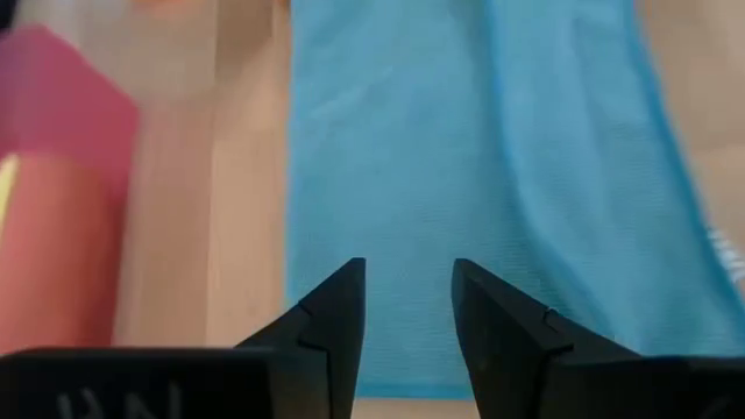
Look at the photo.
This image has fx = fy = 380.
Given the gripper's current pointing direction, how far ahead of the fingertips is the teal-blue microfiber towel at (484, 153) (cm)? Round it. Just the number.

10

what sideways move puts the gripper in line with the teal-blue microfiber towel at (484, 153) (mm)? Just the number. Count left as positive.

-46

